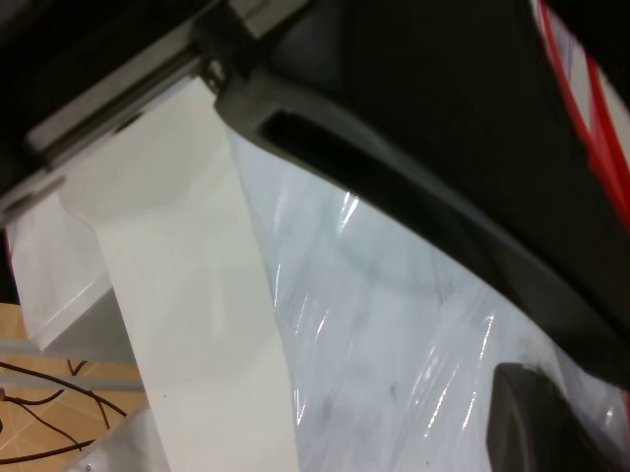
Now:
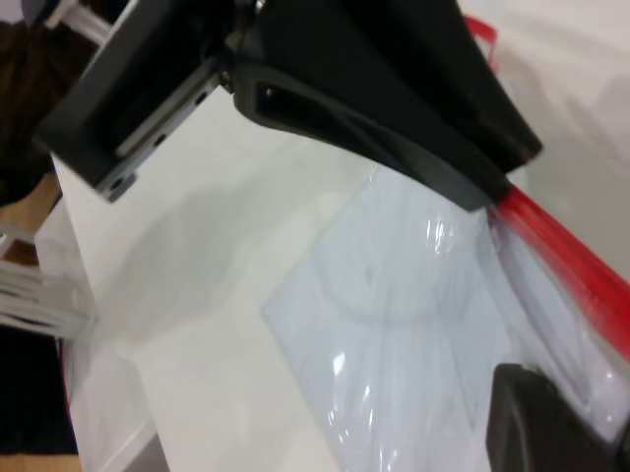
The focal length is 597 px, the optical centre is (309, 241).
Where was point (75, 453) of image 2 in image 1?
[17, 302]
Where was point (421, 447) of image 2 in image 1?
[431, 359]
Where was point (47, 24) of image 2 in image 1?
out of view
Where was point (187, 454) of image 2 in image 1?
[153, 332]
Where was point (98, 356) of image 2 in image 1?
[44, 207]
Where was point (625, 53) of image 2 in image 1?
out of view
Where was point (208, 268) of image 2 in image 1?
[187, 128]
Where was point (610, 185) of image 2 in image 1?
out of view
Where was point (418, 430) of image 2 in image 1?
[430, 340]
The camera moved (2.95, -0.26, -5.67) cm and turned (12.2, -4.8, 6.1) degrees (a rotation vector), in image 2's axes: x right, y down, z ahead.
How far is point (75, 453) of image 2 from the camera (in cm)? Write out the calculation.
Same point in image 1: (17, 302)
Lens distortion: small
Without the rotation = (17, 302) rotated by (-12.2, 4.8, -6.1) degrees = (79, 460)
Parallax in y = 460 - 453 = 7 px, too small to triangulate
Depth ≈ 120.1 cm
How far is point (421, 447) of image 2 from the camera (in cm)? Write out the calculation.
Same point in image 1: (431, 359)
Lens distortion: small
Without the rotation = (431, 359) rotated by (-12.2, 4.8, -6.1) degrees = (515, 485)
Parallax in x = 515 - 421 = 94 px
Pixels from centre = 515 - 309 = 206 px
Depth = (focal length × move right - pixels from centre × move ahead) / parallax = (597 × 2.95 - 206 × (-5.67)) / 94 = (1761.15 - (-1168.02)) / 94 = 2929.17 / 94 = 31.2 cm
